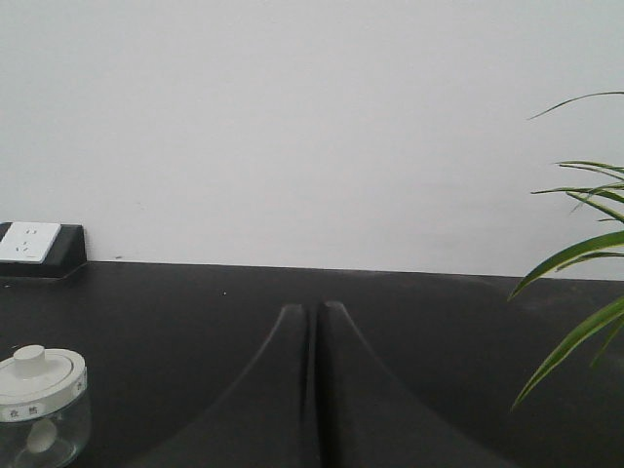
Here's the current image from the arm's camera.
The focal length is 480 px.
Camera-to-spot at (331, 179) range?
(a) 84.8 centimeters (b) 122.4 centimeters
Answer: a
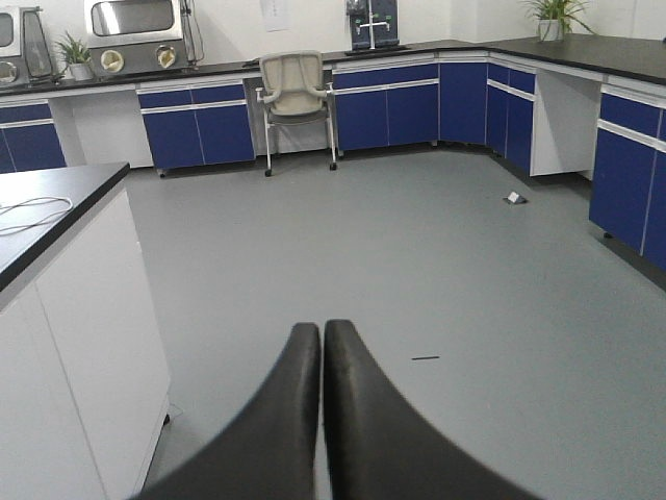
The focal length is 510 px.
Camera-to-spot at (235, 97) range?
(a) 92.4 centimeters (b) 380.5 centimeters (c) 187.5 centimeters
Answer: b
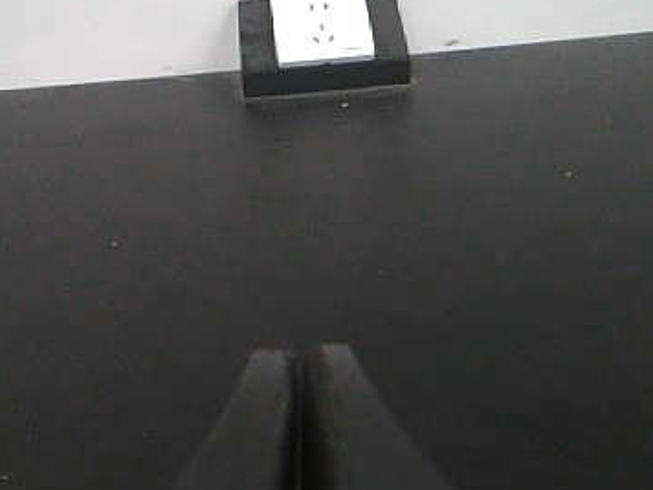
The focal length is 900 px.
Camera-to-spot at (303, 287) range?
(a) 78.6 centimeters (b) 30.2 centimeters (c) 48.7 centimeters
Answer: c
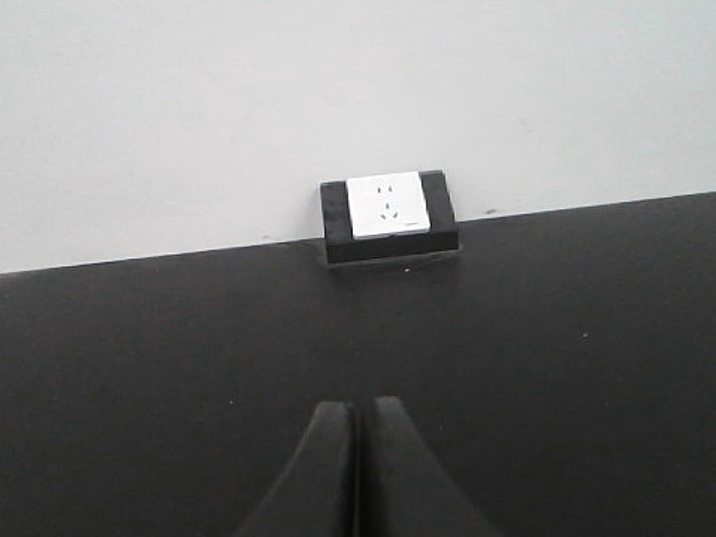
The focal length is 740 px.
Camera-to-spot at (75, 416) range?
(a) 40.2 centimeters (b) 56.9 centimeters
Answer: b
